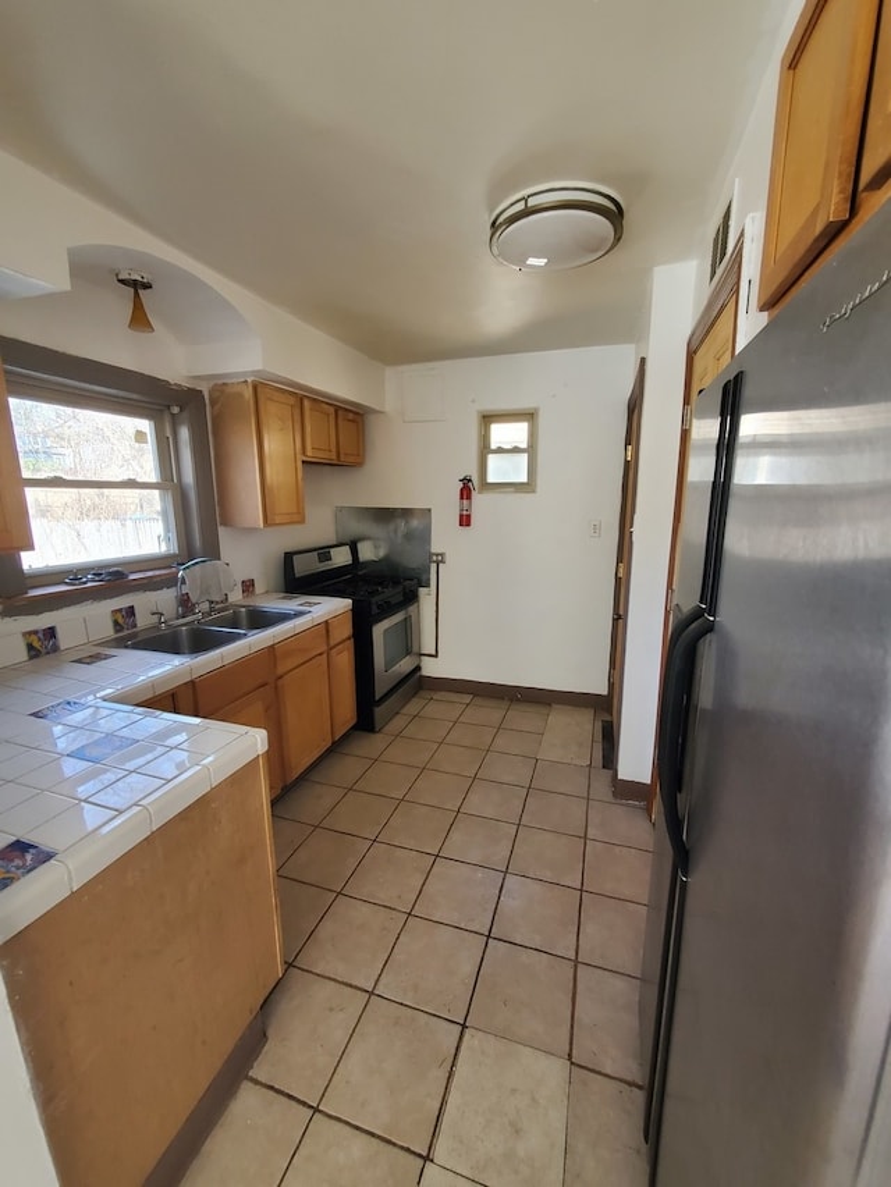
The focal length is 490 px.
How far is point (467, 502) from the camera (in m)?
3.459
